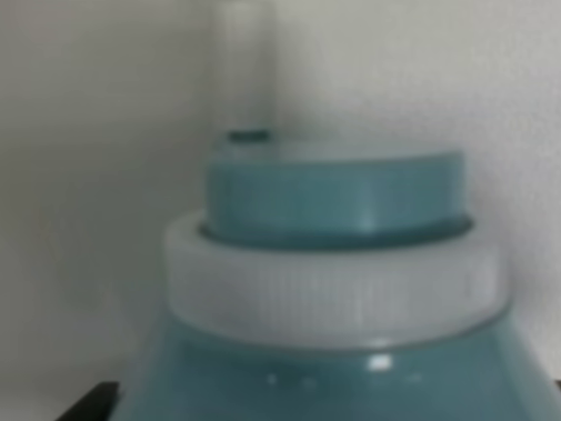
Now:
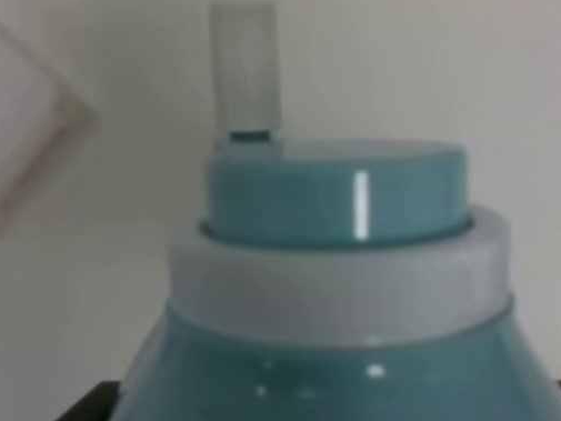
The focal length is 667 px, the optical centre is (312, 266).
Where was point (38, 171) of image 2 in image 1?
out of view
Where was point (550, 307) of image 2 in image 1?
out of view
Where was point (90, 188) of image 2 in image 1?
out of view
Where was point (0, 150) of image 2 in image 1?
out of view
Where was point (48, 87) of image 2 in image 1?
out of view
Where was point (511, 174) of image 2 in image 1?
out of view
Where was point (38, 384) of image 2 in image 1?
out of view
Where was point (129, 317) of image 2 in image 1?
out of view
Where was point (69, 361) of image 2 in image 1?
out of view
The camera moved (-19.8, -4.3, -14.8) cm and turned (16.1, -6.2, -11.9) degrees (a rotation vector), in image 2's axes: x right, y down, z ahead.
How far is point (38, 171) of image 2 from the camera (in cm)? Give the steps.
In image 1: out of view, so can't triangulate
Estimated depth: about 29.2 cm
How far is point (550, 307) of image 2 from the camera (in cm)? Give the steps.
In image 1: out of view, so can't triangulate
Estimated depth: about 29.1 cm
